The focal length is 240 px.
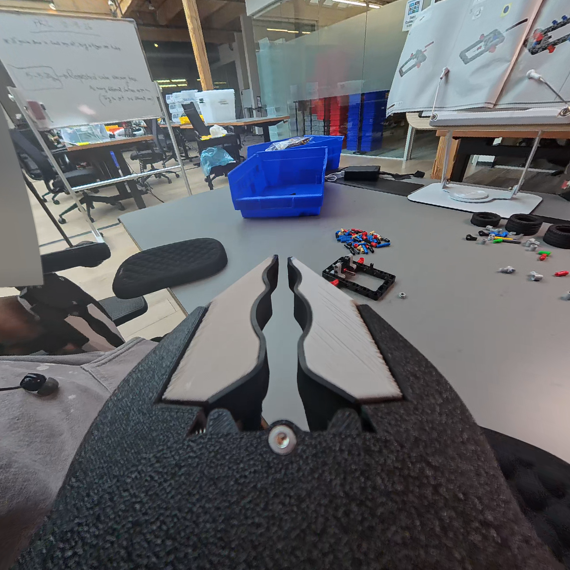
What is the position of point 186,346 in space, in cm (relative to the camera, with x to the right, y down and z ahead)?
(-3.2, 2.0, 7.8)

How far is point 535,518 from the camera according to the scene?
0.134 meters

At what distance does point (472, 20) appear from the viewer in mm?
445

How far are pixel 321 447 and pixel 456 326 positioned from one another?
0.931 ft

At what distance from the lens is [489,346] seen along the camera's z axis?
0.801ft

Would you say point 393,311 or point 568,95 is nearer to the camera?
point 393,311

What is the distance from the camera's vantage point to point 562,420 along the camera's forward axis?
0.613ft

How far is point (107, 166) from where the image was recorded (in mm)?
2704

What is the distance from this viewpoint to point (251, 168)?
67.0cm

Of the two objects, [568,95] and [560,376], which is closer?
[560,376]

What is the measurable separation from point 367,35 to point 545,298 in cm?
503.0

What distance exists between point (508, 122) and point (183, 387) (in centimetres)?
62.5

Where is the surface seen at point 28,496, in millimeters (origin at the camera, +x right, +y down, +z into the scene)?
(-151, 124, 144)

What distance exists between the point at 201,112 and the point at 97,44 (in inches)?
107.12

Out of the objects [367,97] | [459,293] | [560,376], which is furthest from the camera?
[367,97]

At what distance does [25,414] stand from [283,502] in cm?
24.0

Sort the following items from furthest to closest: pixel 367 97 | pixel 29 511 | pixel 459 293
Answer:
pixel 367 97 > pixel 459 293 > pixel 29 511

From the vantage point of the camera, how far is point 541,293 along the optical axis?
29.6 centimetres

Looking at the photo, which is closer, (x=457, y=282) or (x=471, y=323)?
(x=471, y=323)

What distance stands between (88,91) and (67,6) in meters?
5.613

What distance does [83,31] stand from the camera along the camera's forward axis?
1665 millimetres

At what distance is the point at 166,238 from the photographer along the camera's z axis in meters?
0.536

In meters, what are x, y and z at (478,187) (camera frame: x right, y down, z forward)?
(0.484, -0.245, 0.611)
